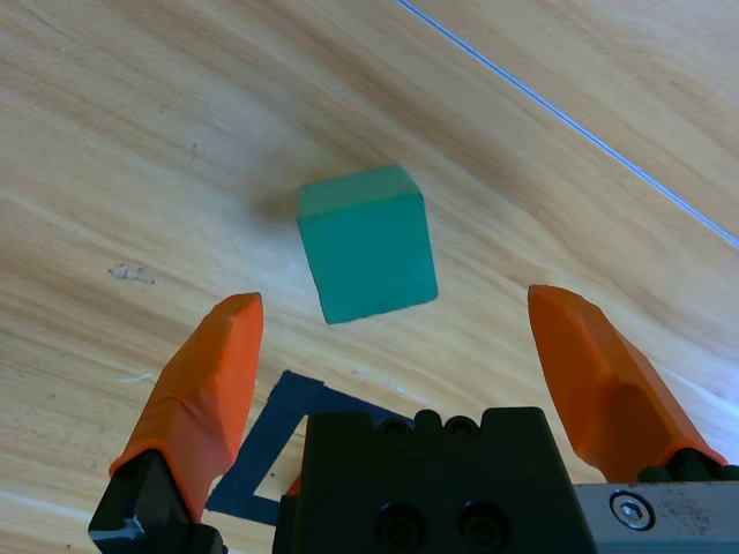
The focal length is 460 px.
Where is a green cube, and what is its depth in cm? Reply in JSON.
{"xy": [363, 219], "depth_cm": 14.3}
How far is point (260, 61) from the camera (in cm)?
15.7
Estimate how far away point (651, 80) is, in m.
0.173
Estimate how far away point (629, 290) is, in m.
0.214
